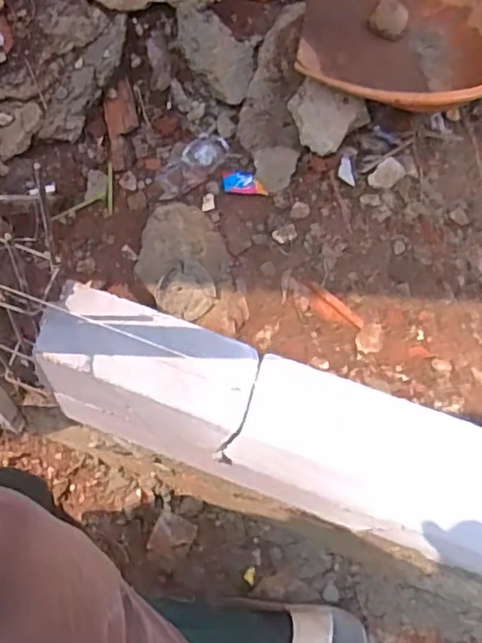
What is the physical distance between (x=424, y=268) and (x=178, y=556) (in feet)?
2.41

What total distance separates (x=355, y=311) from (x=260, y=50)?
0.58 metres

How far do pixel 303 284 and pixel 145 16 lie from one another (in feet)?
2.05

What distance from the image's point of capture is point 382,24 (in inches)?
49.74

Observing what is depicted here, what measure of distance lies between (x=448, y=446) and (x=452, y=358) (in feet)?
1.66

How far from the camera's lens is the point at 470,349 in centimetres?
120.0

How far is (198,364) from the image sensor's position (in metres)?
0.71

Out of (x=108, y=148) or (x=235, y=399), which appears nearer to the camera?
(x=235, y=399)

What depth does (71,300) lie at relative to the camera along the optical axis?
27.45 inches

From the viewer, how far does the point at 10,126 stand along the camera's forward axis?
3.687ft

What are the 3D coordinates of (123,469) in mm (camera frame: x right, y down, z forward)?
(-241, 279, 1208)

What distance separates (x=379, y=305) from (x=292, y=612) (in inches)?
22.41

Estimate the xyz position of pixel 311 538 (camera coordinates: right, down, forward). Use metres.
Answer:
(0.114, 0.389, 1.209)

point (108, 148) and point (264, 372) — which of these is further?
point (108, 148)

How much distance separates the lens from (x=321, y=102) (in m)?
1.22

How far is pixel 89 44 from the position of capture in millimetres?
1104

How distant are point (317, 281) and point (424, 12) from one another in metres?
0.64

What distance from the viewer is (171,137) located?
1.26m

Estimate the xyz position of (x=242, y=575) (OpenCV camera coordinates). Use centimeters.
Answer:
(-1.3, 46.5, 121.7)

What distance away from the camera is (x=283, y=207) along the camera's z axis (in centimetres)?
124.2
